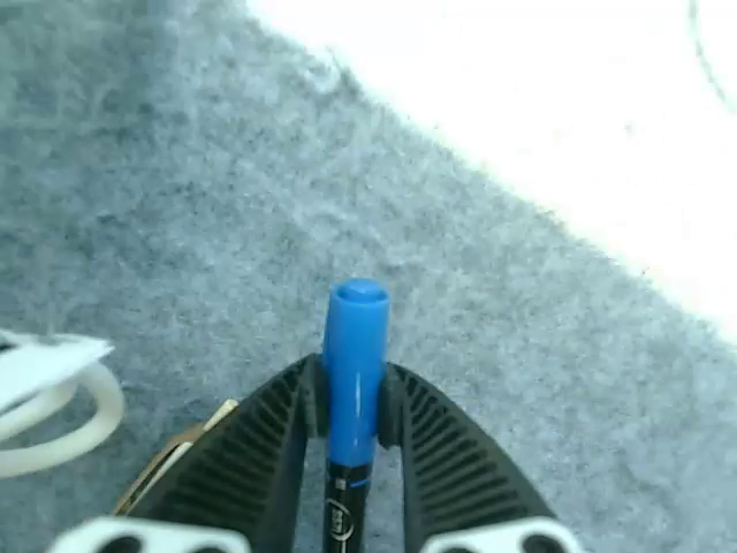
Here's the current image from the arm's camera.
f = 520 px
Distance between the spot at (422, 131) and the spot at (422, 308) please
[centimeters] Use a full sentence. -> A straight line from the spot at (422, 131) to the spot at (422, 308) would be 5.0 centimetres long.
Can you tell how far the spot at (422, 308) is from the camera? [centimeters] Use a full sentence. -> The distance from the camera to the spot at (422, 308) is 15.3 centimetres.
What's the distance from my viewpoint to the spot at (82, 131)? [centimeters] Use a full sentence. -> From where the picture was taken, the spot at (82, 131) is about 13.7 centimetres away.
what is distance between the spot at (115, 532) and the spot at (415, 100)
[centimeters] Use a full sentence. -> The segment joining the spot at (115, 532) and the spot at (415, 100) has a length of 11.4 centimetres.
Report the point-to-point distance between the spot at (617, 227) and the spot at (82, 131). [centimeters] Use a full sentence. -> Between the spot at (617, 227) and the spot at (82, 131), the distance is 14.8 centimetres.
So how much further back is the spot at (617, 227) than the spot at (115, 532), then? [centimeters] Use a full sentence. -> How much farther the spot at (617, 227) is than the spot at (115, 532) from the camera: 7.9 centimetres.
